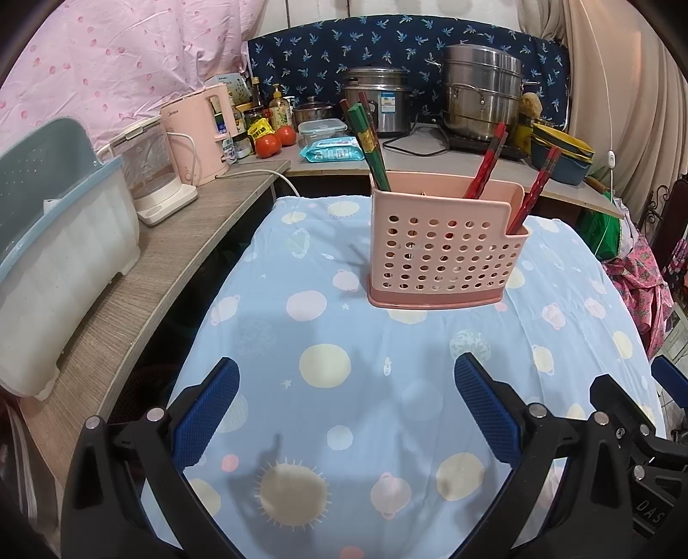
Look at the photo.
**What is the distance between the camera and the rice cooker located at x=379, y=99, in cm? Answer in JSON.**
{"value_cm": 71.6}

**distance from camera to the pink perforated utensil holder located at x=443, y=254, in cm? Answer in JSON.**
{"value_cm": 26.0}

**the point at x=299, y=188 further than 39 centimeters from cam
Answer in JSON.**
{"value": true}

**What's the distance between the wooden counter located at x=142, y=275 and the steamer pot located at x=482, y=90, in cm? Answer in JSON.**
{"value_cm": 93.7}

**How far is the point at x=453, y=70 located from the blue planet-print tablecloth located at x=336, y=327, in cm? Answer in JSON.**
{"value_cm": 82.7}

**Distance between the pink kettle located at x=202, y=133 and the rice cooker located at x=379, y=99 please
In cm, please. Answer in JSON.**
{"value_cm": 55.5}

**What's the depth to the blue planet-print tablecloth located at x=336, y=327, in cm? Answer in JSON.**
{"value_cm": 29.9}

**What is the depth value of the steamer pot located at x=482, y=90, in cm? Answer in JSON.**
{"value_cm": 55.5}

